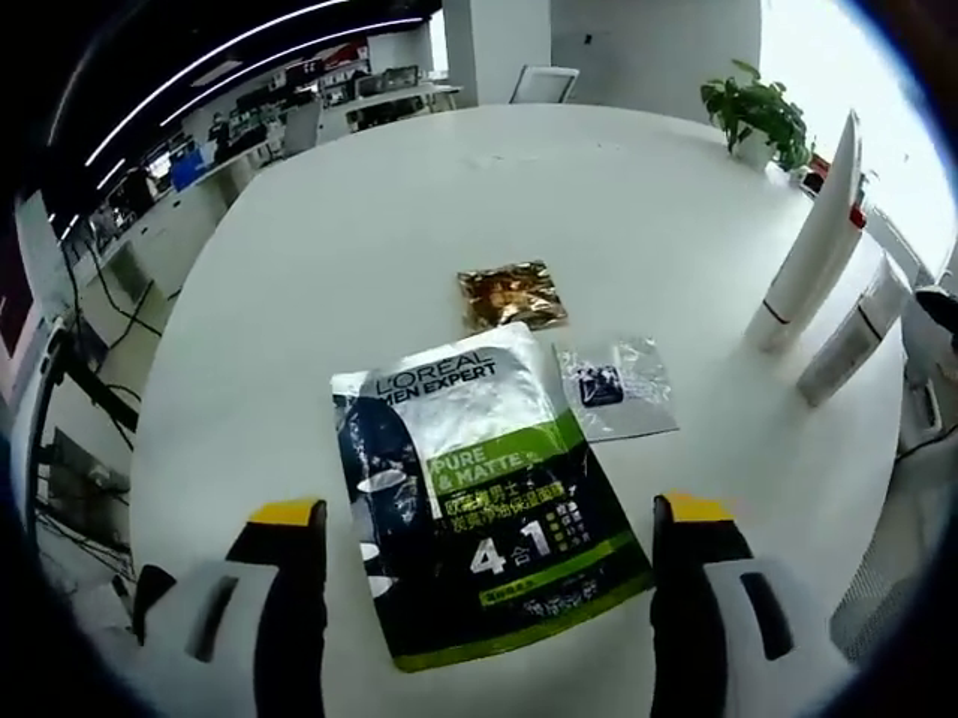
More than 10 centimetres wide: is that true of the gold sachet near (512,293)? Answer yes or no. no
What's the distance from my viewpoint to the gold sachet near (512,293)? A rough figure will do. 8 inches
